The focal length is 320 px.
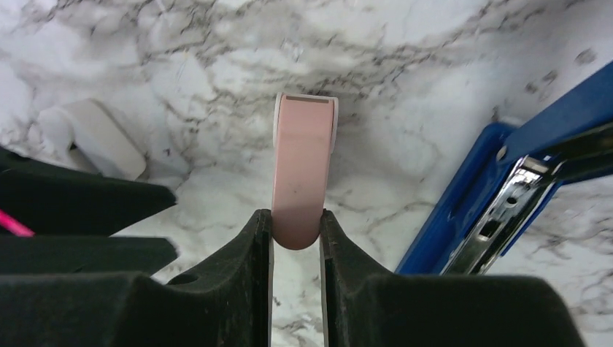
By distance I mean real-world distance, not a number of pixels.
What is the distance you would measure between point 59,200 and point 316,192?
0.146 m

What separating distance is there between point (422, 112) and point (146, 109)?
16.9 centimetres

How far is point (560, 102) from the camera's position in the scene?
95 mm

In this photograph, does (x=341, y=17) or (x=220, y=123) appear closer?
(x=341, y=17)

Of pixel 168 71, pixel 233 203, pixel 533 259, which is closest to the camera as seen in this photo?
pixel 533 259

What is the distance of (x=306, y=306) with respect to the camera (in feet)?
0.764

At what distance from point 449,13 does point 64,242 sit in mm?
189

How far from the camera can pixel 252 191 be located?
20.4 cm

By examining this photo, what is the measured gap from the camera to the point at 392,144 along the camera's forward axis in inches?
6.29

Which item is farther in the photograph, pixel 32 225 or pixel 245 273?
pixel 32 225

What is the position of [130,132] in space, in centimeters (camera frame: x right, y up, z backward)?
(-12.1, 2.8, -21.9)

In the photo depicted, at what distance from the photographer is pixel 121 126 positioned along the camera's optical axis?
8.63 inches

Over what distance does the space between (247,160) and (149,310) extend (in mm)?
167

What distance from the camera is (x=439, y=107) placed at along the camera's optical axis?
0.475 feet

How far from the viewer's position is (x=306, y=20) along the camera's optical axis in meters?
0.148

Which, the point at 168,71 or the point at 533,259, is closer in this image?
the point at 533,259

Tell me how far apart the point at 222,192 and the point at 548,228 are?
185 millimetres

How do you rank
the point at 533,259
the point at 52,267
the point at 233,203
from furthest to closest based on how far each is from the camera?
the point at 233,203 > the point at 533,259 > the point at 52,267

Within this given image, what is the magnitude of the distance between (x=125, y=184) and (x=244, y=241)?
119mm

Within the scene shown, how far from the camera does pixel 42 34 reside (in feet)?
0.681

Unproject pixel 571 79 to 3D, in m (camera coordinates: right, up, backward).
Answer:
(0.105, 0.037, -0.124)

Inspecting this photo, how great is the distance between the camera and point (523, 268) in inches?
6.47

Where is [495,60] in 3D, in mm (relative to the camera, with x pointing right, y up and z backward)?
(78, 47, -130)
